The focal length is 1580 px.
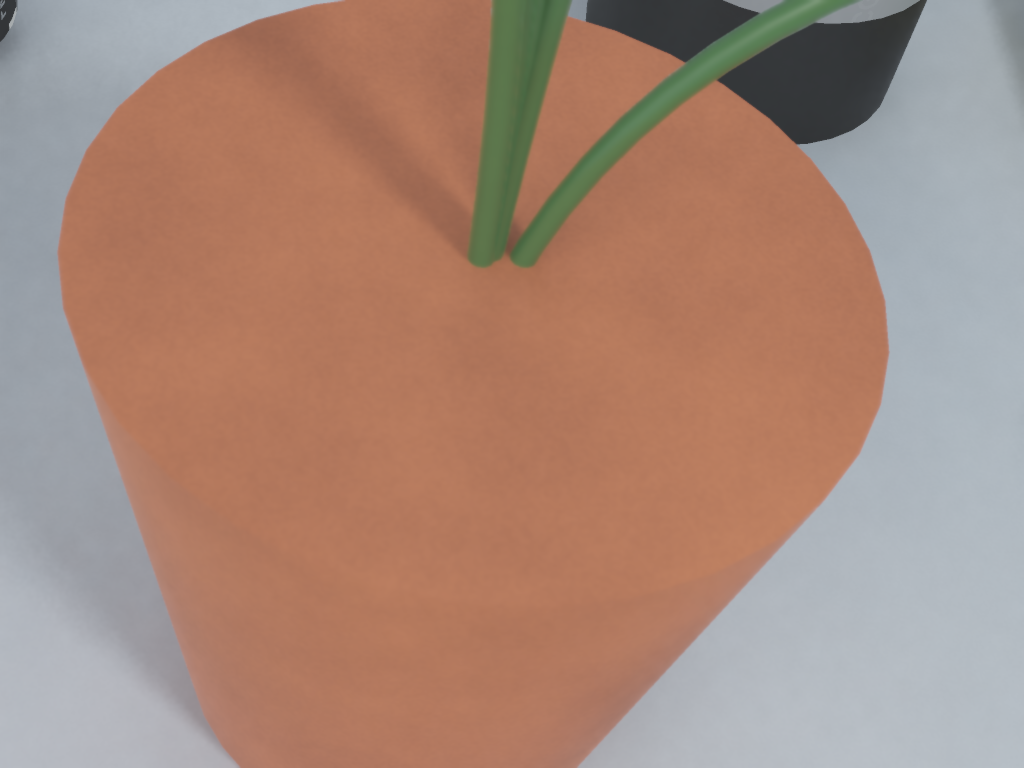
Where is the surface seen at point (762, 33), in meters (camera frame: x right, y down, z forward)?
(0.030, -0.042, 0.190)

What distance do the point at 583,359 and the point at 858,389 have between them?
0.128 feet

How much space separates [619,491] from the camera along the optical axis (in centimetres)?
20.1

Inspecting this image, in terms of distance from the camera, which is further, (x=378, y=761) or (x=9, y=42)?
(x=9, y=42)

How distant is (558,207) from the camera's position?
214 mm

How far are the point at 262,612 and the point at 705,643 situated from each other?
13.1cm

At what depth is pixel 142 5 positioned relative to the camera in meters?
0.413

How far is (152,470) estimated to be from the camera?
0.196m

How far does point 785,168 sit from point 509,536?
8.6 centimetres

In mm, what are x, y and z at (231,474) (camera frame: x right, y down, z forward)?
(-34, 11, 193)

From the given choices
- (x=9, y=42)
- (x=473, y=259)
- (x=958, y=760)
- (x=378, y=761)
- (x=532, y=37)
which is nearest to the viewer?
(x=532, y=37)

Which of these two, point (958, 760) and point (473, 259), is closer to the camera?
point (473, 259)

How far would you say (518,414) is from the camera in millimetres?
206

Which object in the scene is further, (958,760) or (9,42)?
(9,42)

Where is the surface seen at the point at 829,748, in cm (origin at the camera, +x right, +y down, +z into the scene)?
(6.1, 7.0, 30.4)

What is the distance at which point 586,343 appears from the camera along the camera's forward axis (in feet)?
0.709

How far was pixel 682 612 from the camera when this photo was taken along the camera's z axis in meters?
0.205

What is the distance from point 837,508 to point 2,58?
23.0 centimetres

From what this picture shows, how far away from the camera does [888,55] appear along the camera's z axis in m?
0.411

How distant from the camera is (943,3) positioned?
0.474m

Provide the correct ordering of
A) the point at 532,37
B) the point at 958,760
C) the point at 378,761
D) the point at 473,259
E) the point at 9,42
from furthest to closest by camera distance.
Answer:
1. the point at 9,42
2. the point at 958,760
3. the point at 378,761
4. the point at 473,259
5. the point at 532,37

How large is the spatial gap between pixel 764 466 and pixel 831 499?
5.59 inches

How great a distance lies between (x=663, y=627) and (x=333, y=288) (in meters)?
0.064
